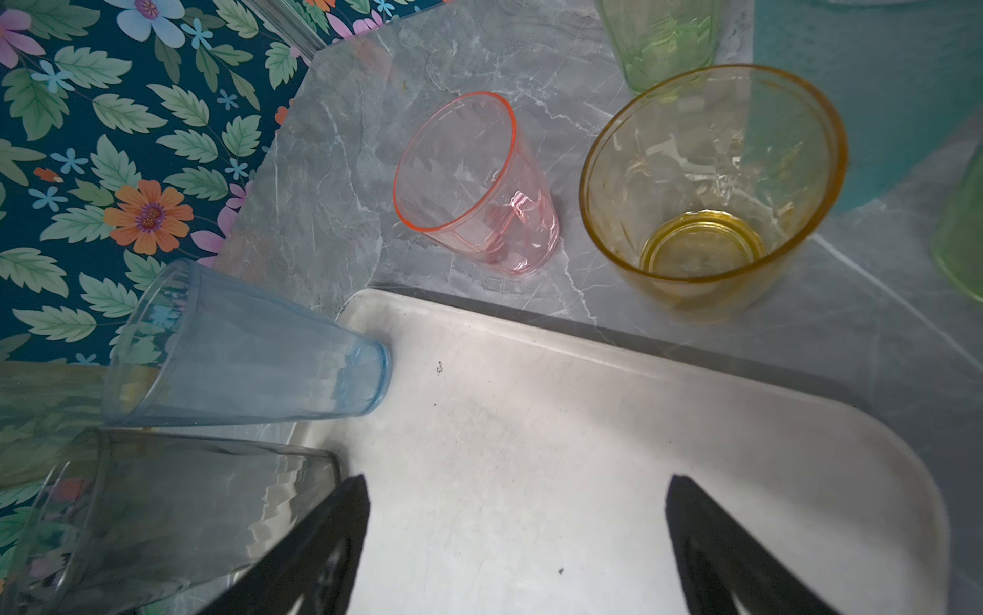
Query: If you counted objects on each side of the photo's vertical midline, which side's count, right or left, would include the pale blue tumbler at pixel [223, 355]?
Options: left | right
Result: left
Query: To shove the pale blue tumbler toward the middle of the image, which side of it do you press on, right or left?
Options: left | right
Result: left
